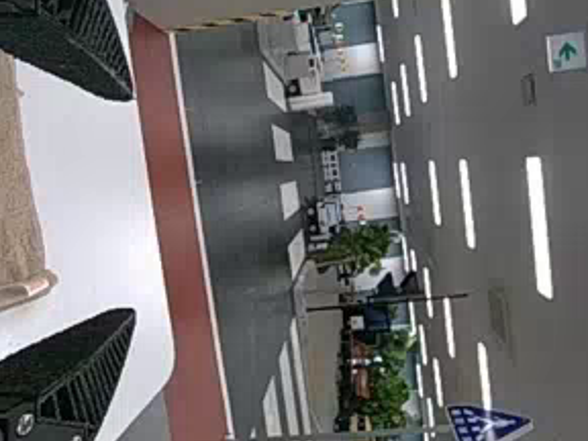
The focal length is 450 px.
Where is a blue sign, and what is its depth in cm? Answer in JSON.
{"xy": [493, 423], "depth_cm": 278.8}
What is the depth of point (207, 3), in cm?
245.7
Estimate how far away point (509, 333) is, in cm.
518.9
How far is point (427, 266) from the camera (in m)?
8.80
